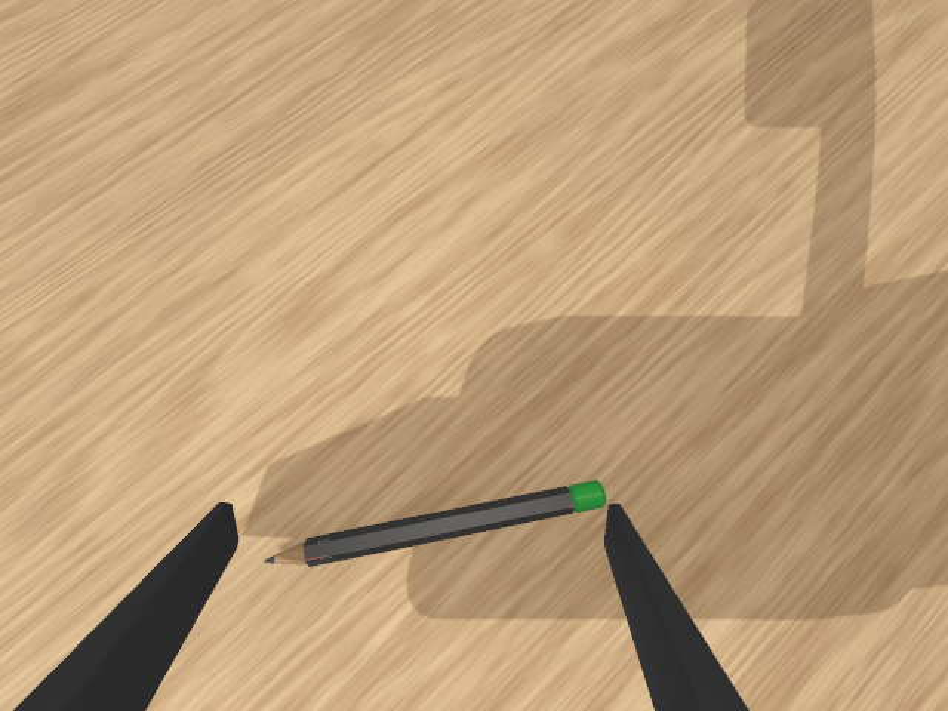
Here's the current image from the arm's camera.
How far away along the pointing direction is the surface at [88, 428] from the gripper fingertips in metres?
It's 0.021 m.
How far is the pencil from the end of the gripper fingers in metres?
The fingertips are 0.006 m from the pencil.
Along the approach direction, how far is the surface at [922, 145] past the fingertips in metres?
About 0.082 m.
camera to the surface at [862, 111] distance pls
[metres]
I'd estimate 0.185 m.
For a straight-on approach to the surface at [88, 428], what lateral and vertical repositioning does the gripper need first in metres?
It needs 0.102 m left and 0.017 m up.
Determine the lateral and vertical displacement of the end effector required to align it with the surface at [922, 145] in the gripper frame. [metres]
Shift it 0.174 m right and 0.098 m up.
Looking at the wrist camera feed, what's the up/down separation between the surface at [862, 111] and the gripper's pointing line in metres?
I'd say 0.109 m up.
